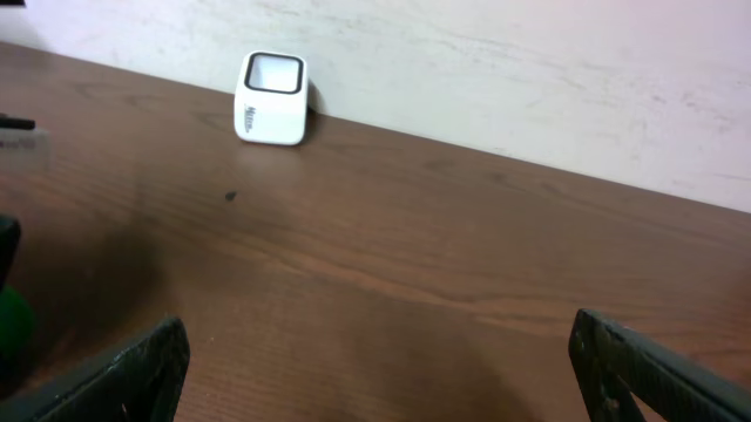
- Determine the physical width of the small white rounded barcode scanner.
- 3.5 inches
- how far away is the small white rounded barcode scanner from the camera in this shot
- 18.4 inches
